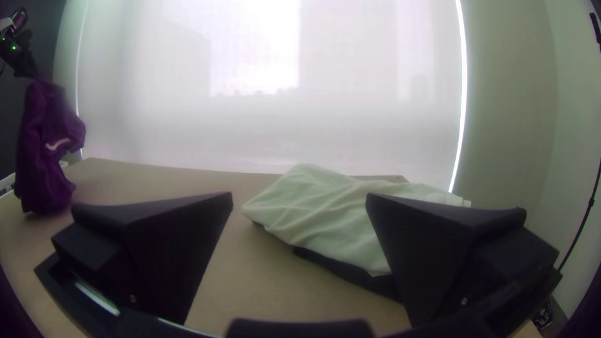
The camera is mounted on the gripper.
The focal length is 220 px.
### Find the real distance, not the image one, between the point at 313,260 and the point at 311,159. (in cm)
44.1

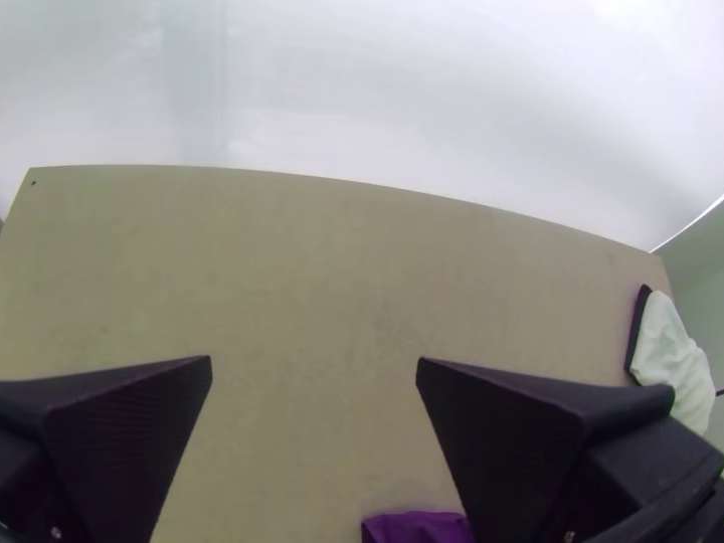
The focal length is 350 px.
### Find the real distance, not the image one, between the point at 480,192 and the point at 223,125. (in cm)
43.5

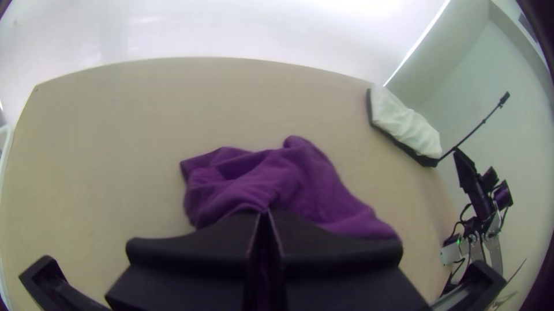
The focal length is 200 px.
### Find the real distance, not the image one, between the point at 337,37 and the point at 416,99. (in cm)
121.3

